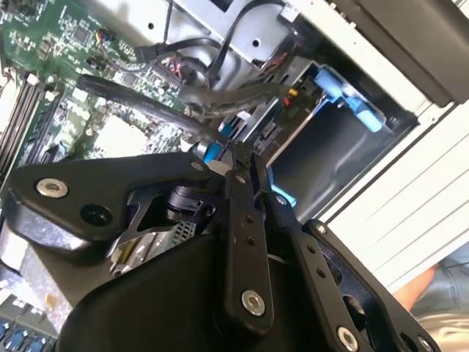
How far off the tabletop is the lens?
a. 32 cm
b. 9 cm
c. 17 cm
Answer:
a
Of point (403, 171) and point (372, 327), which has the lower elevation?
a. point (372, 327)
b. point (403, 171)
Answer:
b
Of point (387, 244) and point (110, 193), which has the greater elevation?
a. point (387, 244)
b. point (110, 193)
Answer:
b
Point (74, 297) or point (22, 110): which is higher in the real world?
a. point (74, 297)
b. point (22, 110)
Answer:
a
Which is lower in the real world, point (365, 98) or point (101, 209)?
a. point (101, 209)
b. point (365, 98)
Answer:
b
